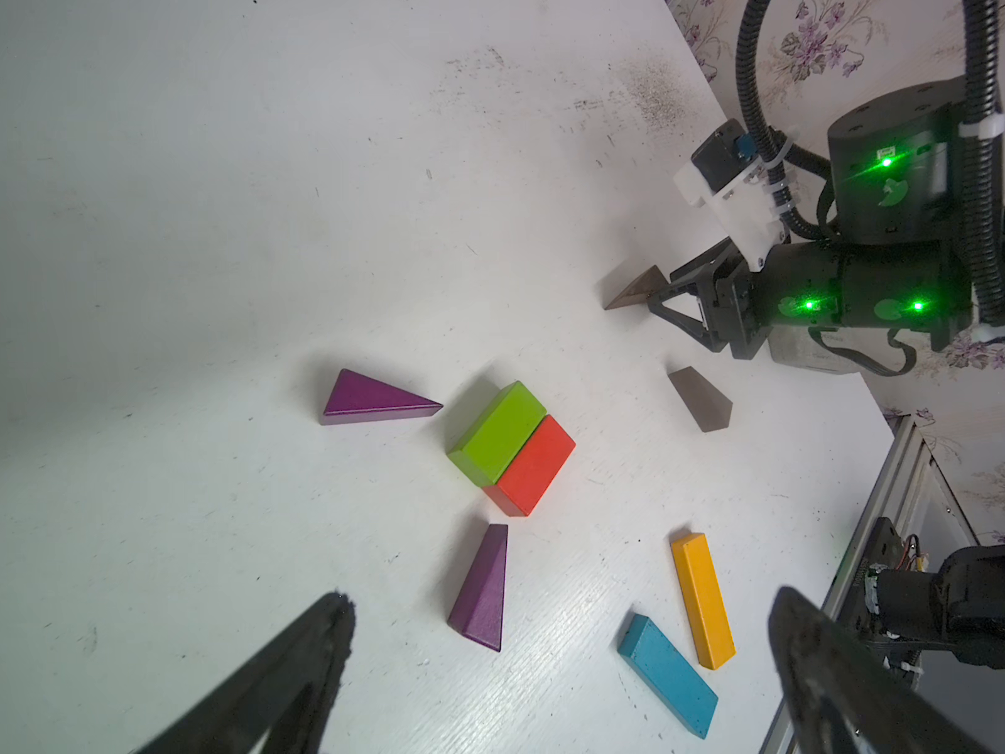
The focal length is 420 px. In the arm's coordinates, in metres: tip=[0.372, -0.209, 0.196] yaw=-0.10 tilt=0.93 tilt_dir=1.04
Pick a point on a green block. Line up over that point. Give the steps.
Green block: at (483, 451)
Going straight down, the gripper lands at: (407, 565)
Offset right in the picture ~ 0.033 m
Offset up in the picture ~ 0.061 m
Picture right, in the arm's axes = (cos(yaw), sin(yaw)) = (cos(-0.10), sin(-0.10)) = (0.995, -0.100)
Picture up, in the arm's axes = (-sin(yaw), cos(yaw)) = (0.100, 0.995)
Move = offset right * picture right + offset up * picture up = 0.033 * (0.995, -0.100) + 0.061 * (0.100, 0.995) = (0.039, 0.057) m
New position = tip + move = (0.372, -0.209) + (0.039, 0.057) = (0.411, -0.152) m
Length of the move = sqrt(0.039**2 + 0.057**2) = 0.069 m
Lined up to begin with (within 0.02 m)? 0.069 >= 0.02, so no
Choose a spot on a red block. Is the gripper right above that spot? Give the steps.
Red block: at (529, 475)
Going straight down, the gripper lands at: (407, 565)
Offset right in the picture ~ 0.064 m
Offset up in the picture ~ 0.049 m
Picture right, in the arm's axes = (cos(yaw), sin(yaw)) = (cos(-0.10), sin(-0.10)) = (0.995, -0.100)
Picture up, in the arm's axes = (-sin(yaw), cos(yaw)) = (0.100, 0.995)
Move = offset right * picture right + offset up * picture up = 0.064 * (0.995, -0.100) + 0.049 * (0.100, 0.995) = (0.069, 0.042) m
New position = tip + move = (0.372, -0.209) + (0.069, 0.042) = (0.441, -0.167) m
Length of the move = sqrt(0.069**2 + 0.042**2) = 0.081 m
Lined up (within 0.02 m)? 0.081 >= 0.02, so no
